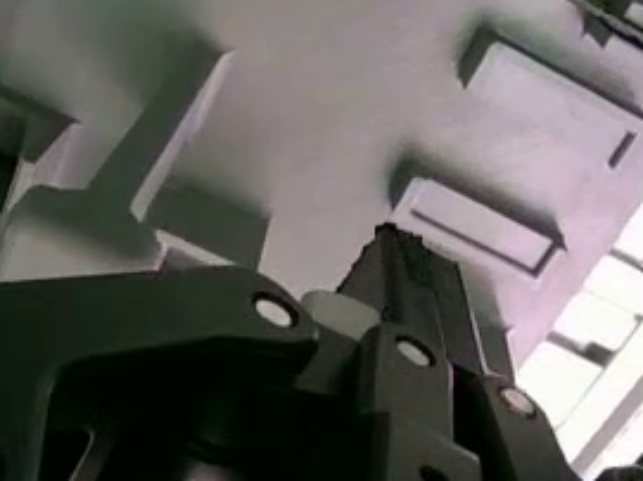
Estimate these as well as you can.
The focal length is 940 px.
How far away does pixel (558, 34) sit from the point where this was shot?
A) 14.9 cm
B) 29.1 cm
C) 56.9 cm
B)
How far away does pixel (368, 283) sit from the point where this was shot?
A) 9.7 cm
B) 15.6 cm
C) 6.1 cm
B)
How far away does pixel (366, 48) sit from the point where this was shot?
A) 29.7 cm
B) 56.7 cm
A)
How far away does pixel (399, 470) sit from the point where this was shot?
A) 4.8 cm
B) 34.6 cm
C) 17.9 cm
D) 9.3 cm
D)
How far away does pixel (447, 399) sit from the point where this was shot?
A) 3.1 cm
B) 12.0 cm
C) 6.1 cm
B)
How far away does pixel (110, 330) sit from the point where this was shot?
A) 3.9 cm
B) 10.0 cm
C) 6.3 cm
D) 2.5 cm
B)
